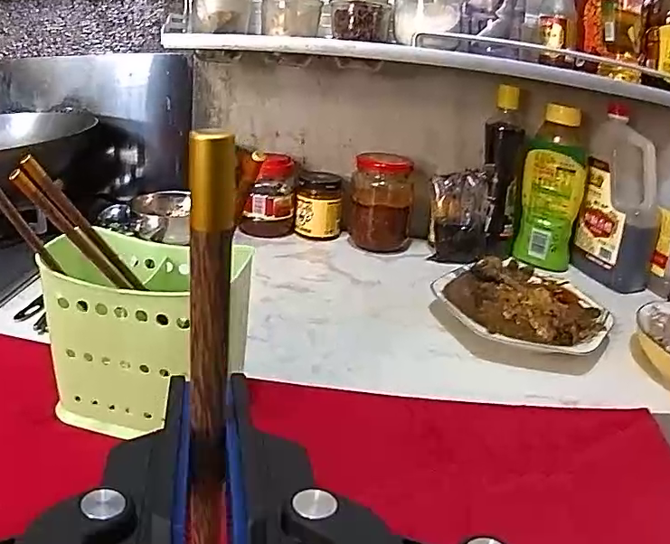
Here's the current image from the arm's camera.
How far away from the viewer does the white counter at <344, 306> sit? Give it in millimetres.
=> 638
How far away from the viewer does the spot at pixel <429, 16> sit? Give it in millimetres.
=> 657
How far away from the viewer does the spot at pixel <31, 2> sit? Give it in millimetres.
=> 745
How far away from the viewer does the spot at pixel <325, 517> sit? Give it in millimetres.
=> 72
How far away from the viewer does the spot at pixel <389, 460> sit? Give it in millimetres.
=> 399
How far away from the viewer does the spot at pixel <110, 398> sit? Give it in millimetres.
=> 368
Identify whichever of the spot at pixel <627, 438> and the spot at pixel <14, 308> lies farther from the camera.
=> spot at pixel <14, 308>
